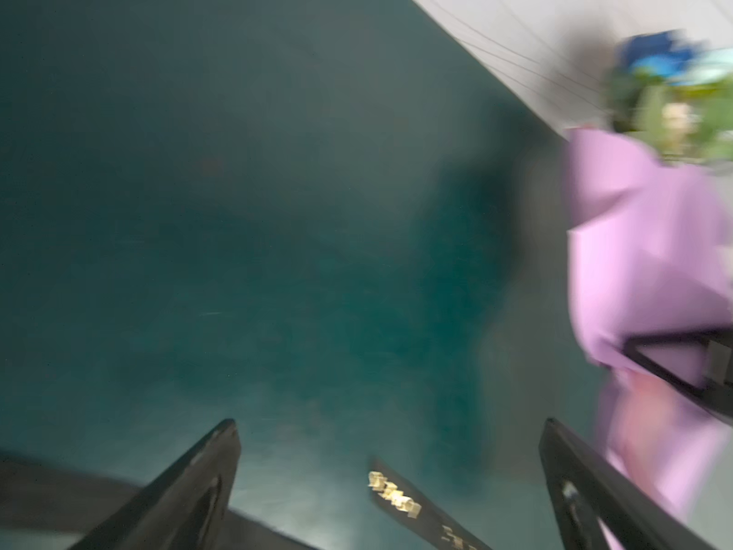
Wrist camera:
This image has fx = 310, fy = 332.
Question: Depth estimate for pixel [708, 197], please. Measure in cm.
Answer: ~25.7 cm

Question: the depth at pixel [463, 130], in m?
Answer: ~0.369 m

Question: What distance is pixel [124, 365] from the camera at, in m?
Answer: ~0.187 m

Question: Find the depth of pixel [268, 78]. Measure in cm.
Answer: ~25.5 cm

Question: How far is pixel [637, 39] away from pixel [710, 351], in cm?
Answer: ~29.4 cm

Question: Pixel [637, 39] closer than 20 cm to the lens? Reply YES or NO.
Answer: NO

